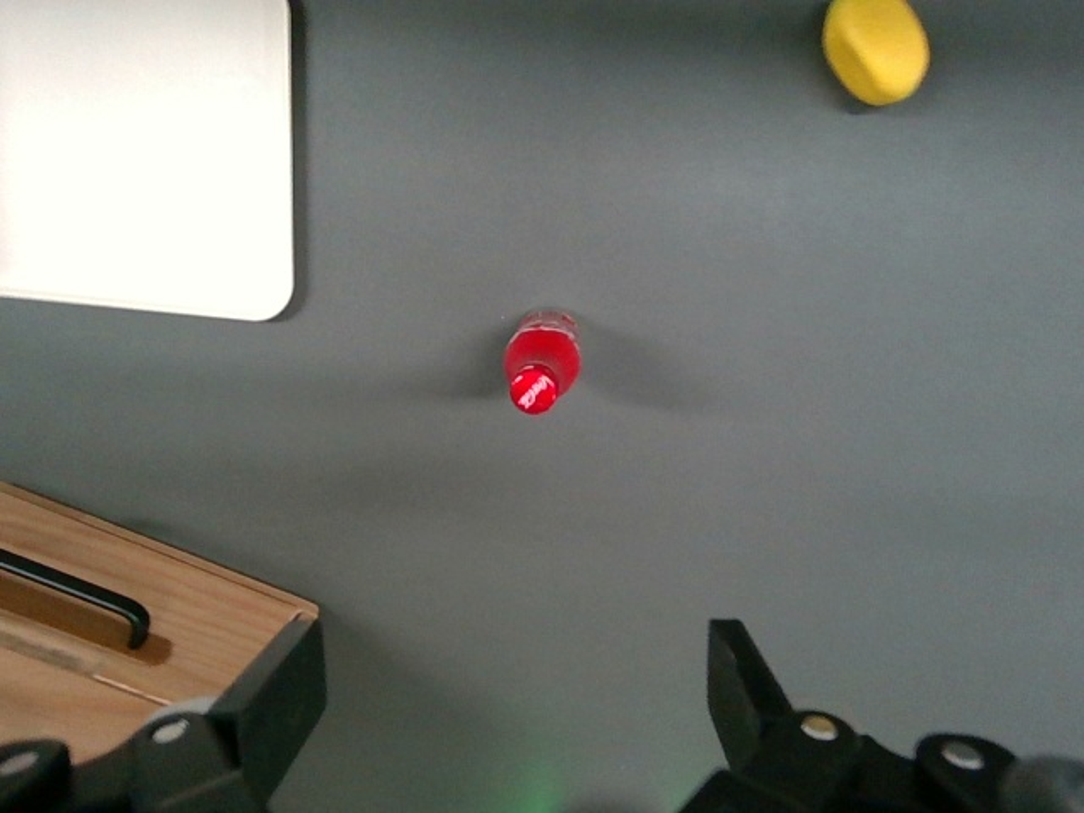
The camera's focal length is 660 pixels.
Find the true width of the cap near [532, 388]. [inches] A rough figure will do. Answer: Roughly 1 in.
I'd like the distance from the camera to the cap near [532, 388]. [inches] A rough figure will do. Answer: Around 15 in.
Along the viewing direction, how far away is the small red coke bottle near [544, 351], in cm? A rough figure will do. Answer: About 41 cm.
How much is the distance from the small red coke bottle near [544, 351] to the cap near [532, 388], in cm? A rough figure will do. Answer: Close to 4 cm.
